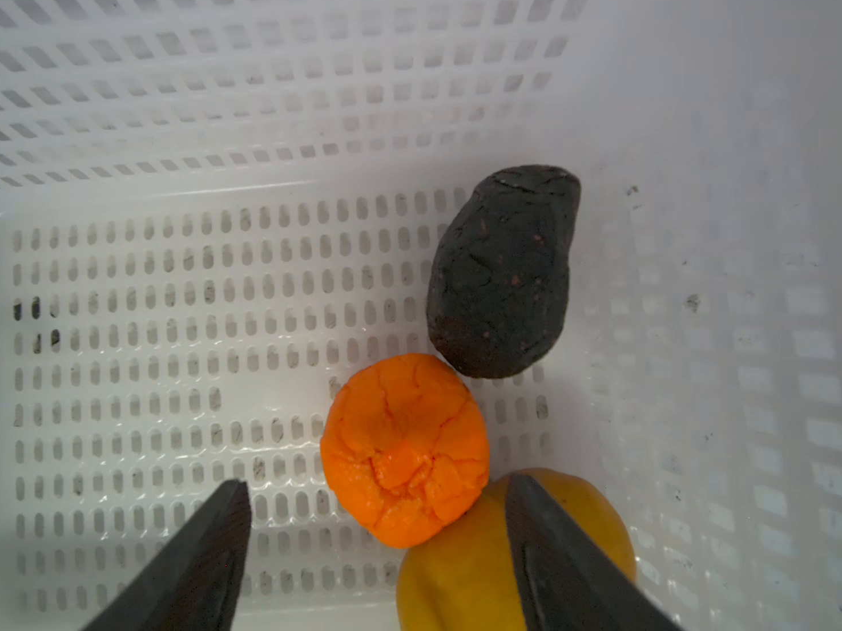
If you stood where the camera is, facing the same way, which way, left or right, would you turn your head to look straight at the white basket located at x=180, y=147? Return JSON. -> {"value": "left"}
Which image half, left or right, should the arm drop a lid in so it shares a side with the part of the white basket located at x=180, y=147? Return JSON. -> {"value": "left"}
